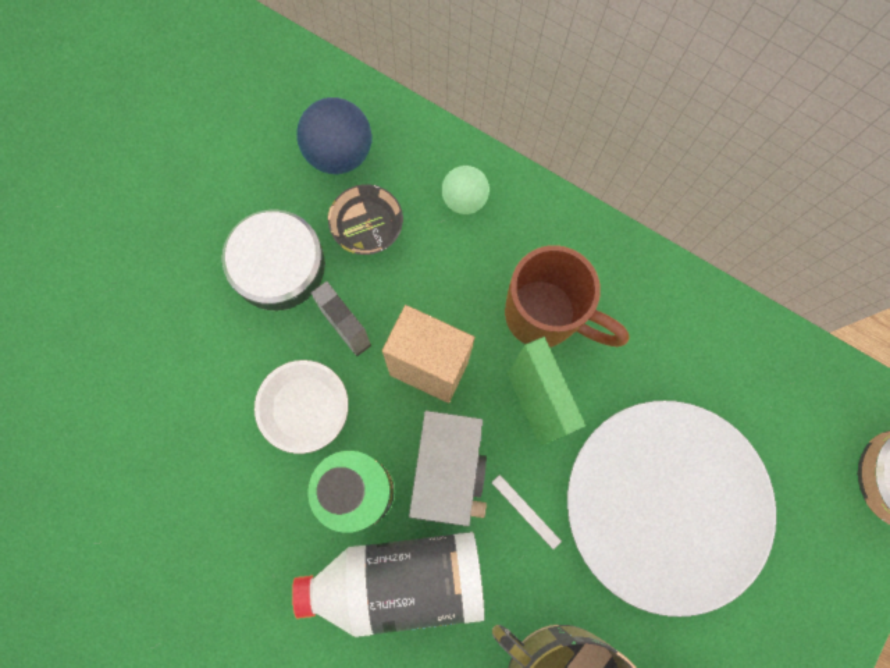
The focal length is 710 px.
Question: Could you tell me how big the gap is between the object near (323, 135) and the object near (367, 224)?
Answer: 1.4 centimeters

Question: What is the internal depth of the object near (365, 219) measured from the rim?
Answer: 1.5 centimeters

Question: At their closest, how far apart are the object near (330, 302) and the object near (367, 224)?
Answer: 4.4 centimeters

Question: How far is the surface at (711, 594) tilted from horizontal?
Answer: 27°

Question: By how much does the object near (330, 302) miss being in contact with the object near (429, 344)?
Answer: 2.7 centimeters

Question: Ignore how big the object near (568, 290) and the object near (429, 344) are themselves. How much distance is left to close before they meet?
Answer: 4.6 centimeters

